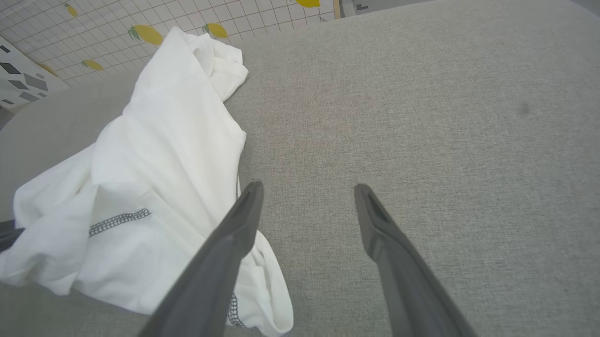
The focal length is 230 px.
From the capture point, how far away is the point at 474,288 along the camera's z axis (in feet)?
0.477

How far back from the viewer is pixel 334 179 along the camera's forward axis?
0.197 m

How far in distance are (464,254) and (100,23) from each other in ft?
3.794

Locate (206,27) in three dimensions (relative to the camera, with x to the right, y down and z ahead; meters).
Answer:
(-0.325, -0.478, 0.779)

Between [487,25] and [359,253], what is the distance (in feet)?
0.978

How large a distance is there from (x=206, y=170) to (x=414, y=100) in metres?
0.199

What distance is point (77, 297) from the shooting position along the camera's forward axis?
0.202 m

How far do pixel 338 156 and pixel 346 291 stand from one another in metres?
0.107

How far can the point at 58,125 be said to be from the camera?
1.174 ft

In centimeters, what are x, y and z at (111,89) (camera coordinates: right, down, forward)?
(-31.5, -12.9, 37.3)

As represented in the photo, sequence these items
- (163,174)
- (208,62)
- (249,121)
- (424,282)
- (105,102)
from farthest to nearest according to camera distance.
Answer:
(105,102) → (208,62) → (249,121) → (163,174) → (424,282)

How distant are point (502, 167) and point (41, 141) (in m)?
0.594

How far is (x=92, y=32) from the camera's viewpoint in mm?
794

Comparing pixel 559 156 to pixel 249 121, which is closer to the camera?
pixel 559 156

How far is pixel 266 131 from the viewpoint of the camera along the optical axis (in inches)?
9.37

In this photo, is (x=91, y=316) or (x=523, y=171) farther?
(x=91, y=316)

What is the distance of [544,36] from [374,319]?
33.0 cm

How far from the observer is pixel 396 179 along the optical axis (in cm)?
18.6

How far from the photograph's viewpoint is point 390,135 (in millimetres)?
206

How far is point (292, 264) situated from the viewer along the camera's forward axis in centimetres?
17.5

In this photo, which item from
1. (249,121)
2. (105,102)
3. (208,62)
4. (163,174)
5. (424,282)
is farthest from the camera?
(105,102)

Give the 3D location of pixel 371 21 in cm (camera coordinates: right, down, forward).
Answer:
(9.3, -19.6, 30.7)

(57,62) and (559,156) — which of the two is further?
(57,62)
